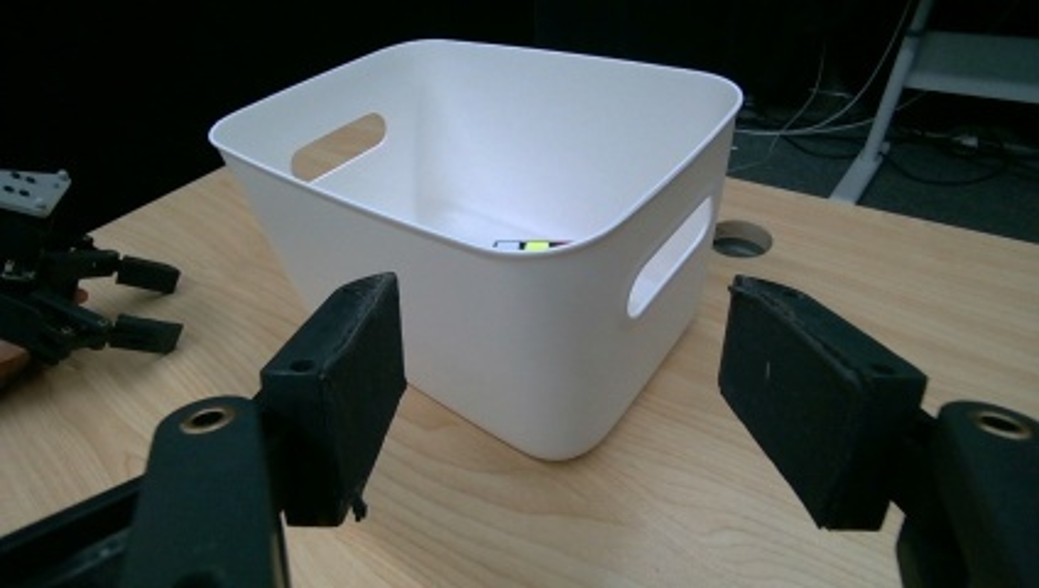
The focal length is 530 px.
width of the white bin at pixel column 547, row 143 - 25.3 centimeters
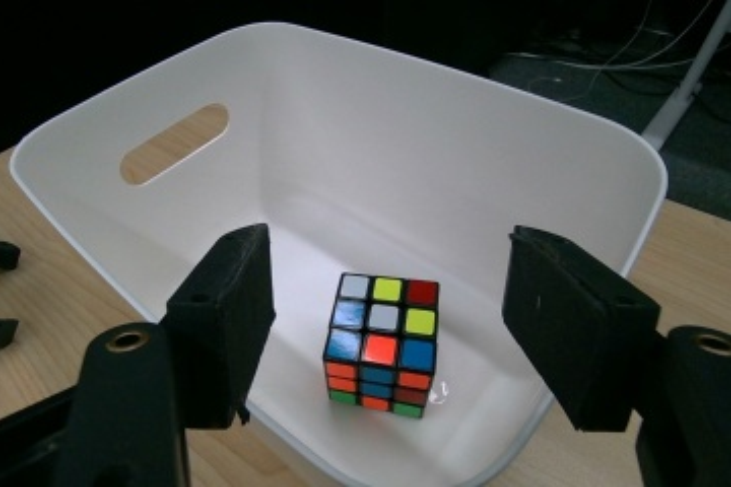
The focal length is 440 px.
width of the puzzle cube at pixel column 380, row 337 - 5.4 centimeters
